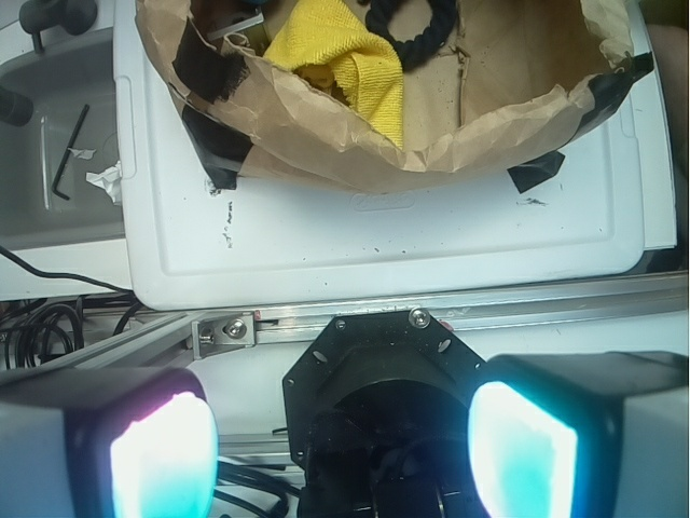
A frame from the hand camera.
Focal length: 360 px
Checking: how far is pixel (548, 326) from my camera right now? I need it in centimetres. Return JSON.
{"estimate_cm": 27.8}
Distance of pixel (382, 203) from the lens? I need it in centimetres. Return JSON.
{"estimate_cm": 28.1}
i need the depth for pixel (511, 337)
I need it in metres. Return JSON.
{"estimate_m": 0.278}
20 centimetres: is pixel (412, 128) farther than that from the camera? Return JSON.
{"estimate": true}
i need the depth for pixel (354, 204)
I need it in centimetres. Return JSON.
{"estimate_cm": 28.2}
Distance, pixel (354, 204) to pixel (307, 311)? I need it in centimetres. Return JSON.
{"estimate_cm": 9.2}
